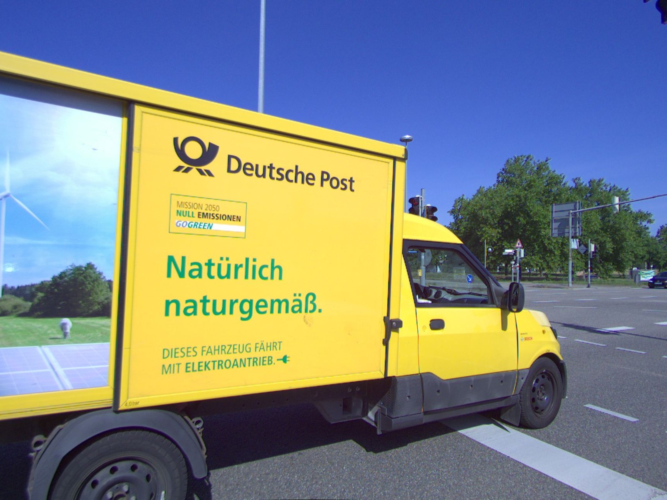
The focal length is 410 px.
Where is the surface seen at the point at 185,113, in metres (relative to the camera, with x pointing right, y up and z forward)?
(-0.74, 0.66, 2.02)

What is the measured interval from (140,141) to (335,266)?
4.12 ft

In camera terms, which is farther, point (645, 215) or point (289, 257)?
point (645, 215)

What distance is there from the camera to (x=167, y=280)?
200 centimetres

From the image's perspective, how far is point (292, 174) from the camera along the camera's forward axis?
7.70ft

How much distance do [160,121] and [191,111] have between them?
161mm

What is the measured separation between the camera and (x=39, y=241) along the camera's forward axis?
1717 mm

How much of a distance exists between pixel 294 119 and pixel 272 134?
16cm

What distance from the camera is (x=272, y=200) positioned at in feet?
7.60

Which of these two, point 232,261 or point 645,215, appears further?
point 645,215

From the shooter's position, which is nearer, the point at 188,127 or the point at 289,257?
the point at 188,127

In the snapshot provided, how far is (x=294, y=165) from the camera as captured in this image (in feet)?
7.75

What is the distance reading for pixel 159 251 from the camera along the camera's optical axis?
1.99 m

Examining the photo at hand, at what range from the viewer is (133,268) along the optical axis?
192 cm

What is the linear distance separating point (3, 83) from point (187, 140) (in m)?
0.77

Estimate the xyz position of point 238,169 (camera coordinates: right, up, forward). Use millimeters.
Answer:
(-518, 419, 2205)

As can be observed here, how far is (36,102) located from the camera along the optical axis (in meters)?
1.70

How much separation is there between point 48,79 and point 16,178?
1.42 feet

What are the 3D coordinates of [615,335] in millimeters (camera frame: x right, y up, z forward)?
(5701, -1675, 8623)

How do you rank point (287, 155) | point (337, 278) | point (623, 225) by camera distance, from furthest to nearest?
point (623, 225) > point (337, 278) > point (287, 155)

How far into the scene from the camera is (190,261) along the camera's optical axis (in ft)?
6.79

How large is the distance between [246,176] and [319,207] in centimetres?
49

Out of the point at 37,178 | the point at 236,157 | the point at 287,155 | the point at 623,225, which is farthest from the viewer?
the point at 623,225
